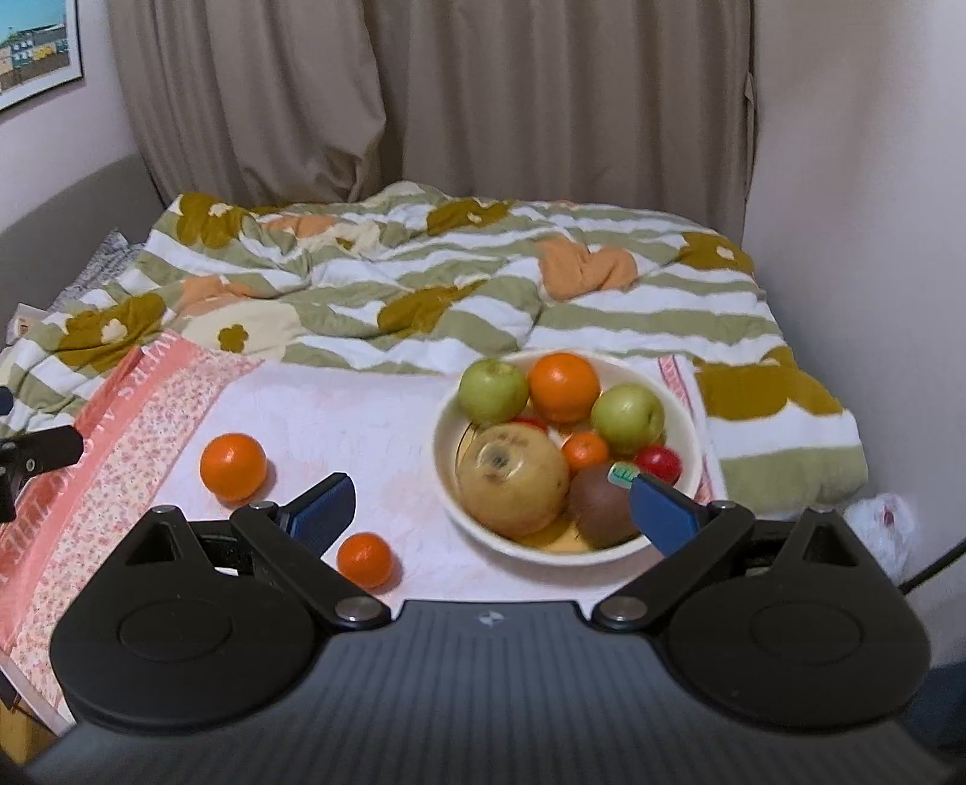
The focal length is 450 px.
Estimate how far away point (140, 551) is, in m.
0.064
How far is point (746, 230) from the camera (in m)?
1.143
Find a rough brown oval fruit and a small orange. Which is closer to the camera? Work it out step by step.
Rough brown oval fruit: pixel (511, 475), depth: about 25.6 cm
Small orange: pixel (565, 385), depth: about 33.5 cm
Depths: 25.6 < 33.5
Closer to the camera: rough brown oval fruit
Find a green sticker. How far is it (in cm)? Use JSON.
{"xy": [622, 473], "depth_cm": 26.9}
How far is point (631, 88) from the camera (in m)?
1.077
